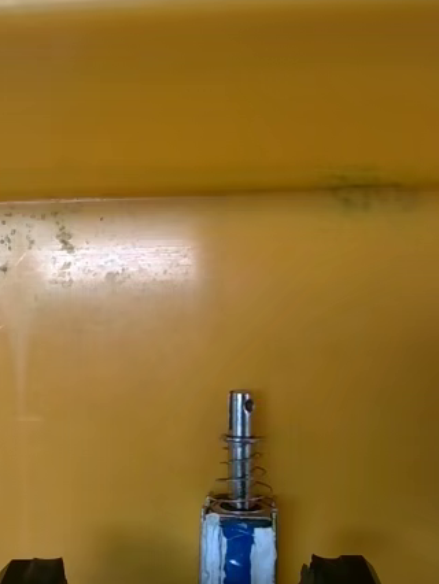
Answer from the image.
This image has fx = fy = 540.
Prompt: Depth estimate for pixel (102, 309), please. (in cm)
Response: approximately 12.1 centimeters

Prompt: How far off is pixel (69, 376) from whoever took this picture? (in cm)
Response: approximately 12.0 centimeters

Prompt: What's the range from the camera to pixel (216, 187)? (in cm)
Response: approximately 11.5 centimeters

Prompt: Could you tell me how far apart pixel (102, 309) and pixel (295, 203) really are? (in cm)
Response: approximately 4.9 centimeters

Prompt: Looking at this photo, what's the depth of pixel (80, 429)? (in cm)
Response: approximately 11.9 centimeters

